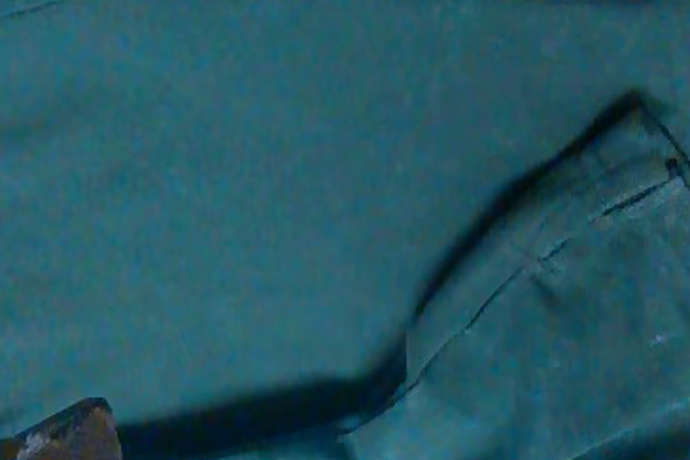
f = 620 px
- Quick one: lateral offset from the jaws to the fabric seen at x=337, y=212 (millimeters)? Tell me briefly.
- Probably 30 millimetres to the left.
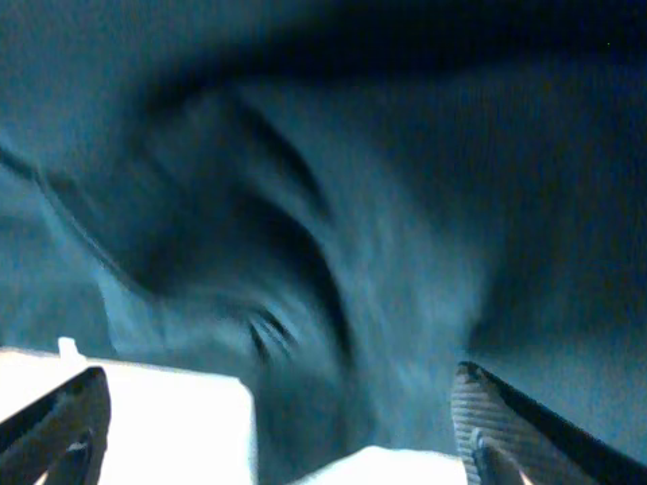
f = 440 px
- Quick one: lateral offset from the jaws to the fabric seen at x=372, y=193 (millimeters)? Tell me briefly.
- Probably 29 millimetres to the right.
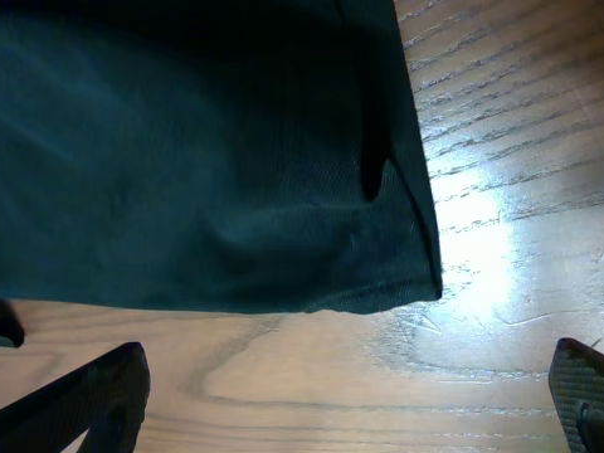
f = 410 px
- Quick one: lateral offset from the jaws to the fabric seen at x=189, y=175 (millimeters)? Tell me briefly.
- Probably 58 millimetres to the left.
